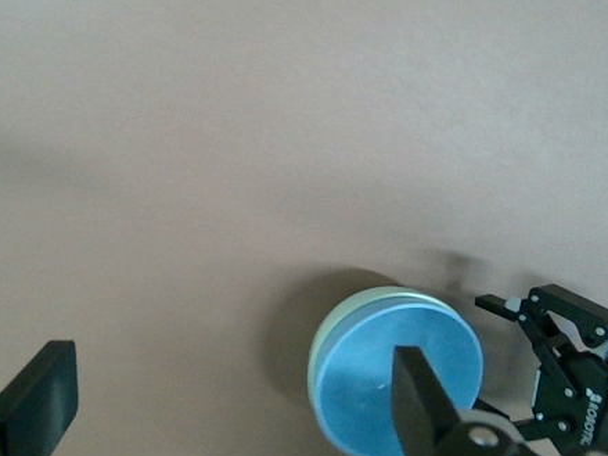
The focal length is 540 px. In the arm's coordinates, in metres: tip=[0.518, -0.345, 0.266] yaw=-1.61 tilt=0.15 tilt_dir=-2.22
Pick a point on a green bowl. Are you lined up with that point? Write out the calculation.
Green bowl: pixel (322, 338)
Where the gripper would land: (213, 192)
Offset right in the image ≈ 0.076 m
Offset up in the image ≈ -0.107 m
Image right, in the arm's axes = (cos(yaw), sin(yaw)) = (cos(-1.61), sin(-1.61)) = (-0.039, -0.999)
Image up, in the arm's axes = (-sin(yaw), cos(yaw)) = (0.999, -0.039)
Move = offset right * image right + offset up * image up = 0.076 * (-0.039, -0.999) + (-0.107) * (0.999, -0.039) = (-0.110, -0.072) m
Goal = tip + move = (0.518, -0.345) + (-0.110, -0.072) = (0.408, -0.417) m
Distance to move = sqrt((-0.110)^2 + (-0.072)^2) = 0.131 m
Lined up (within 0.02 m)? 0.131 >= 0.02, so no
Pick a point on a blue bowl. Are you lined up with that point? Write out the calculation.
Blue bowl: pixel (360, 387)
Where the gripper would land: (213, 192)
Offset right in the image ≈ 0.113 m
Offset up in the image ≈ -0.164 m
Image right, in the arm's axes = (cos(yaw), sin(yaw)) = (cos(-1.61), sin(-1.61)) = (-0.039, -0.999)
Image up, in the arm's axes = (-sin(yaw), cos(yaw)) = (0.999, -0.039)
Move = offset right * image right + offset up * image up = 0.113 * (-0.039, -0.999) + (-0.164) * (0.999, -0.039) = (-0.168, -0.106) m
Goal = tip + move = (0.518, -0.345) + (-0.168, -0.106) = (0.350, -0.451) m
Distance to move = sqrt((-0.168)^2 + (-0.106)^2) = 0.199 m
Lined up (within 0.02 m)? 0.199 >= 0.02, so no
